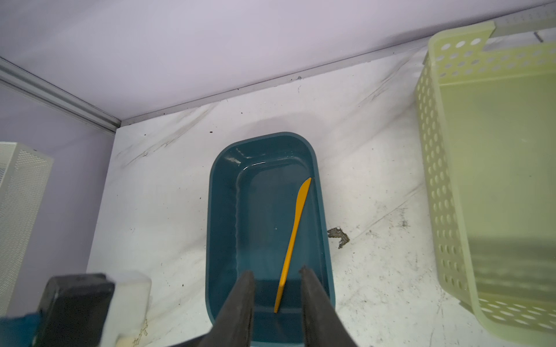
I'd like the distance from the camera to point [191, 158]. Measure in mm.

408mm

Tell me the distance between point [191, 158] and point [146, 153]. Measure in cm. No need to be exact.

13cm

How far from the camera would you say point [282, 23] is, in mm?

318mm

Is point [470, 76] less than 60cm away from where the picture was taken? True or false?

true

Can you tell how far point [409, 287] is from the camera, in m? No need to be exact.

0.24m

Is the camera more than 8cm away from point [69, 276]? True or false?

true

